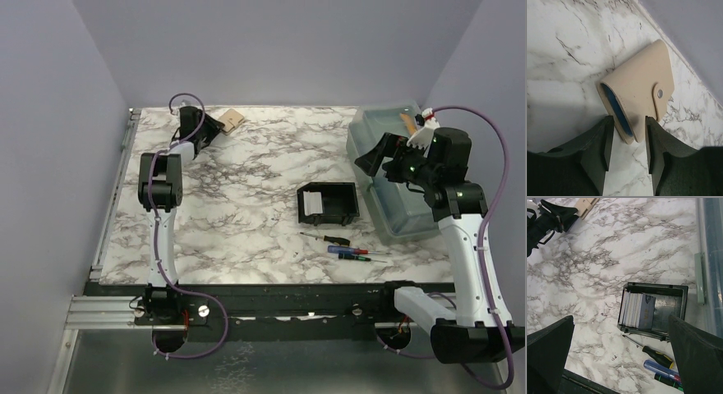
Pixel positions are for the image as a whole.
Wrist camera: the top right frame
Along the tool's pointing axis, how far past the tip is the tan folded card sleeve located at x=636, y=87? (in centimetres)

2.6 cm.

